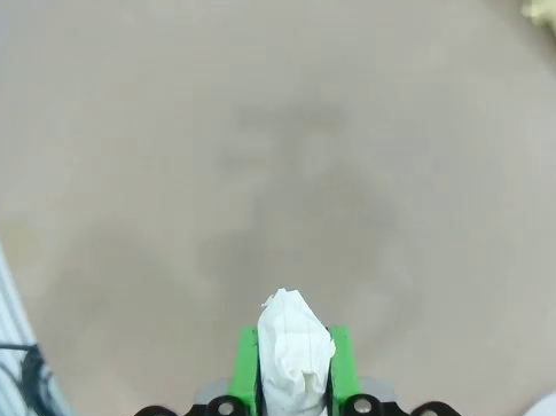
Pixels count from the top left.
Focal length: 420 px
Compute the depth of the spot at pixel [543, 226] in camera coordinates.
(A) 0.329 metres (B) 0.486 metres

(A)

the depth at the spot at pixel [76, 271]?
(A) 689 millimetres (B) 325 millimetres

(B)

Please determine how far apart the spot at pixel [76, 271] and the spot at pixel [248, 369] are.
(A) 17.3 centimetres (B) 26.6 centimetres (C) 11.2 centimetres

(B)

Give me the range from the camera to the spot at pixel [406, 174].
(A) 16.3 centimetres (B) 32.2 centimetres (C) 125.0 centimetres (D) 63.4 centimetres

(B)

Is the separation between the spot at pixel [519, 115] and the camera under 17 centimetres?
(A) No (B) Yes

(A)

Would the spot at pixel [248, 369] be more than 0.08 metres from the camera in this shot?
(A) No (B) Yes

(B)

